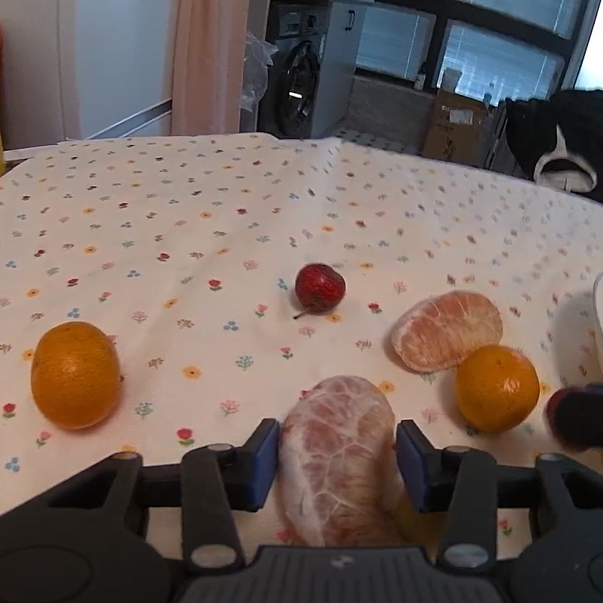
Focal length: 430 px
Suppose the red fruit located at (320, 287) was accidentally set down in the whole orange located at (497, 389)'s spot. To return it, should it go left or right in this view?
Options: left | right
left
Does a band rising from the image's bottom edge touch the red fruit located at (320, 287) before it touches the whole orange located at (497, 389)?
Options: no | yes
no
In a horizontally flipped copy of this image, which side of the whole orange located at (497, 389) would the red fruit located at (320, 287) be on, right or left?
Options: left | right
right
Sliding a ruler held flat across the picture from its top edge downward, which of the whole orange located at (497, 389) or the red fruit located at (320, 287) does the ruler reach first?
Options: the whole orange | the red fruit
the red fruit
